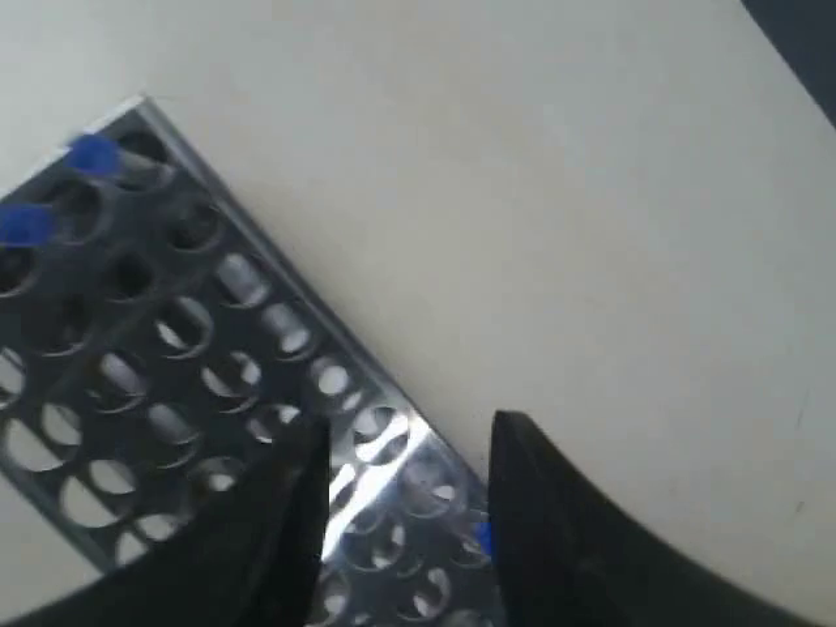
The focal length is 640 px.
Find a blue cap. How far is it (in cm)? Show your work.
Pixel: (94, 153)
Endpoints: (92, 135), (92, 175)
Apparent span = 175 - 135 = 40 px
Real span ≈ 1.3 cm
Distance from the camera = focal length × real span / apparent span = 640 × 1.3 / 40 = 20.8 cm
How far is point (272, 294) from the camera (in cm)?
22.5
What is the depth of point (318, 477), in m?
0.101
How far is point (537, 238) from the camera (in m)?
0.340
